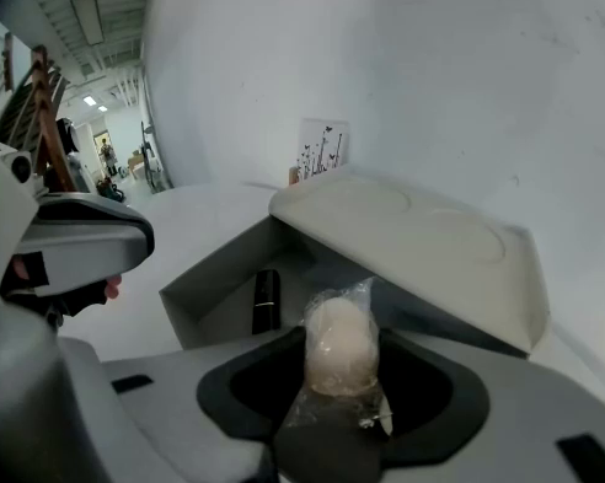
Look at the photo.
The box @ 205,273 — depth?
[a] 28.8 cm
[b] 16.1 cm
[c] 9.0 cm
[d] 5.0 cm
b
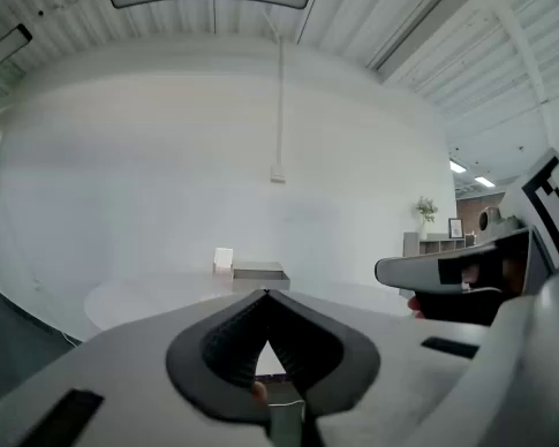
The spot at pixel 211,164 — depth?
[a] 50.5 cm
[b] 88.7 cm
b
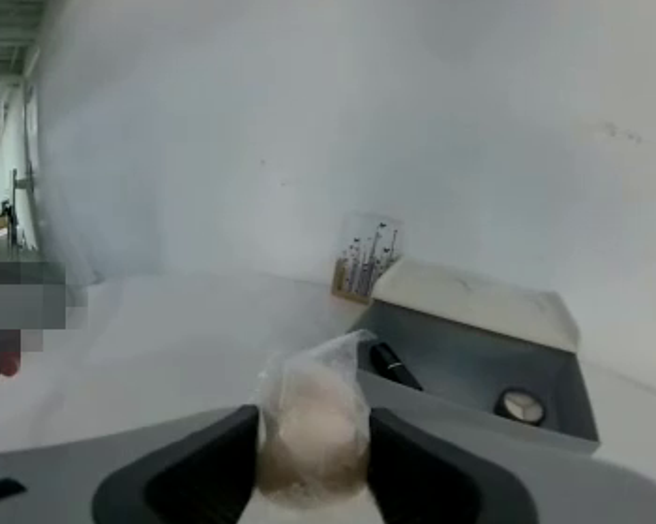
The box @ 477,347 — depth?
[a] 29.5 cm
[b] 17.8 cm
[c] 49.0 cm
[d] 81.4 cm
a
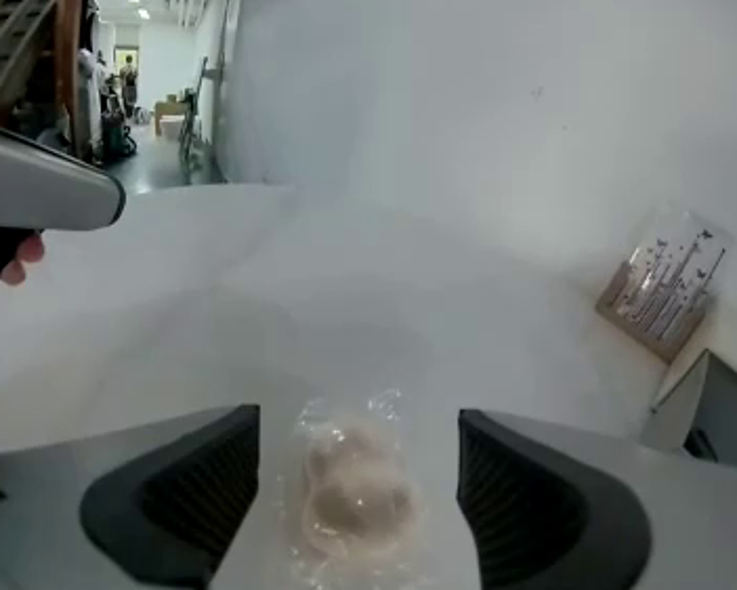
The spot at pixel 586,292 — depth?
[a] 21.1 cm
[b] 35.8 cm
b
